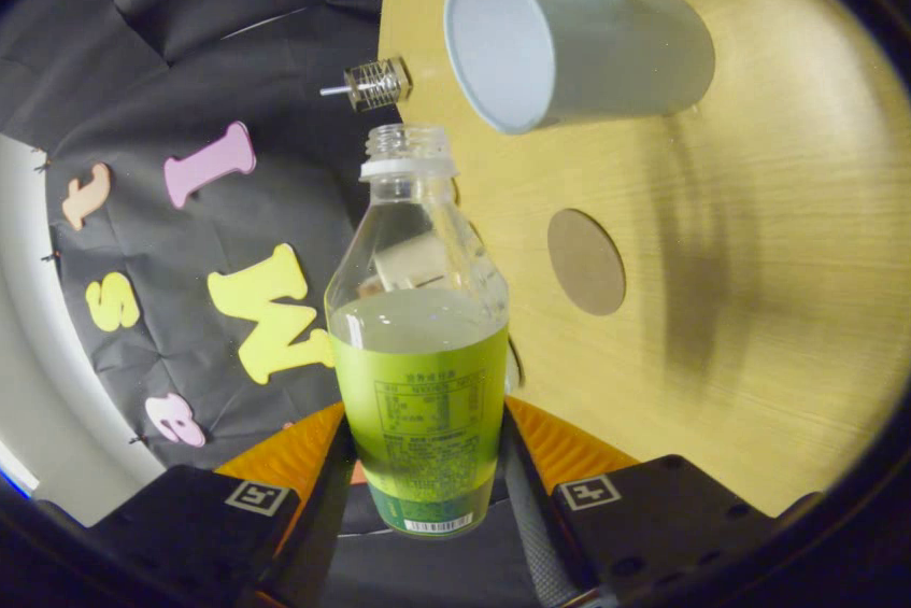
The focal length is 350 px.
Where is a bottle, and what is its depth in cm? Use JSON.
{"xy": [416, 296], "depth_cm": 10.0}
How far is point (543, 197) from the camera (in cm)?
31.9
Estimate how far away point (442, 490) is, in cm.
10.1
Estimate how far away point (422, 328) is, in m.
0.097
